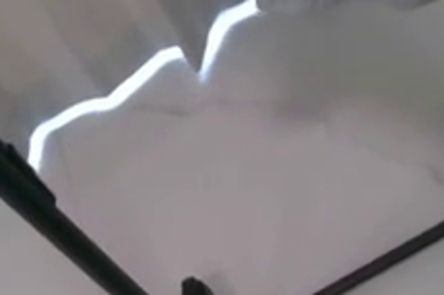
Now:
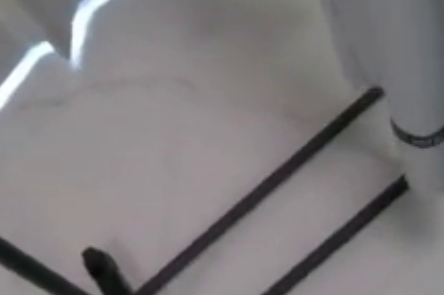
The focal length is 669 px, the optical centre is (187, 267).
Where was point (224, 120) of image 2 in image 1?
[360, 169]
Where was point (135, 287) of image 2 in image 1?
out of view
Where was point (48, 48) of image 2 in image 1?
[178, 54]
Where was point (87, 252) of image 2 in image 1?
[187, 282]
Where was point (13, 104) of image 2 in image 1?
[129, 104]
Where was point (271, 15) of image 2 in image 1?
[430, 63]
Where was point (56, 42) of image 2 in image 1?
[188, 49]
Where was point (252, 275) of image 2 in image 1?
out of view
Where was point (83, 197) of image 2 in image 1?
[191, 220]
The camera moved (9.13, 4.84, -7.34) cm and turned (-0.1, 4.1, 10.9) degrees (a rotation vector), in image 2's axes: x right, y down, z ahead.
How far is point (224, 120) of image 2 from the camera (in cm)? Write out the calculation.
In image 1: (360, 169)
Lens distortion: small
With the camera's turn undone = (360, 169) rotated by (0.1, -4.1, -10.9) degrees = (289, 143)
Disparity in x = 289 - 224 = 65 px
Pixels from centre = 289 - 187 = 102 px
Depth = (focal length * move right - pixels from centre * move ahead) / disparity = (669 * 9.13 - 102 * (-7.34)) / 65 = (6107.97 - (-748.68)) / 65 = 6856.65 / 65 = 105.5 cm
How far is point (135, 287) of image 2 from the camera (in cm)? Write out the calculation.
In image 1: out of view, so can't triangulate
Estimated depth ~ 99.0 cm
